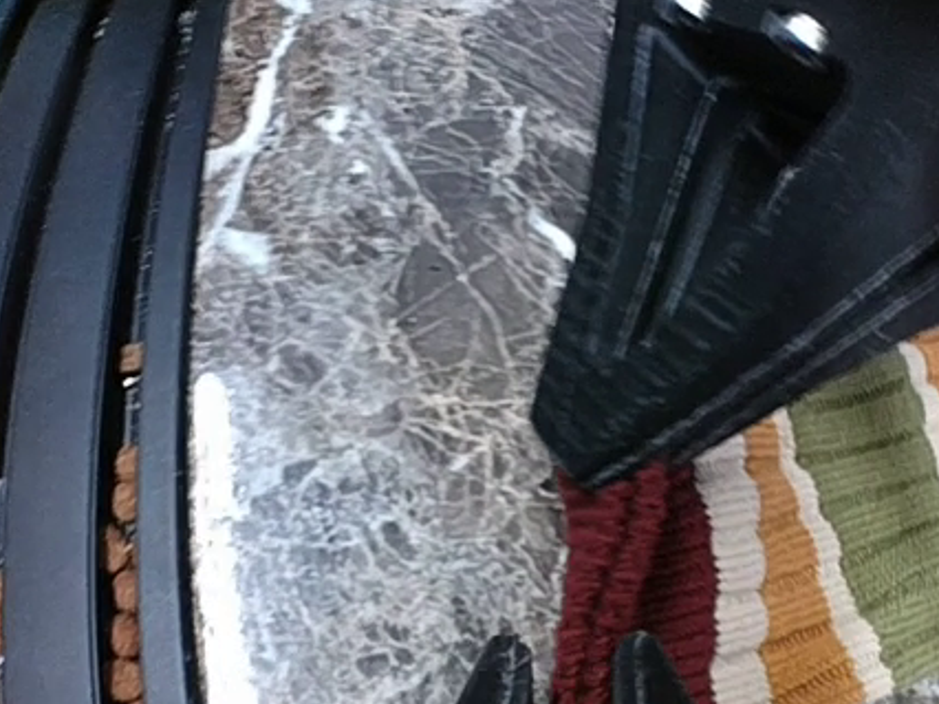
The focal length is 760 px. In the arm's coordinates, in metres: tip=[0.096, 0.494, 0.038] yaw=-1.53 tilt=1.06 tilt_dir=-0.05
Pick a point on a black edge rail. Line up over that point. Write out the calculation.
Black edge rail: pixel (60, 435)
Going straight down, the gripper lands at: (571, 669)
Offset right in the picture ~ -0.098 m
Offset up in the picture ~ 0.036 m
Picture right, in the arm's axes = (cos(yaw), sin(yaw)) = (cos(-1.53), sin(-1.53)) = (0.041, -0.999)
Picture up, in the arm's axes = (-sin(yaw), cos(yaw)) = (0.999, 0.041)
Move = offset right * picture right + offset up * picture up = -0.098 * (0.041, -0.999) + 0.036 * (0.999, 0.041) = (0.032, 0.099) m
Goal = tip + move = (0.096, 0.494) + (0.032, 0.099) = (0.128, 0.593) m
Length of the move = sqrt(0.032**2 + 0.099**2) = 0.104 m
Lined up already (within 0.02 m)? 0.104 >= 0.02, so no
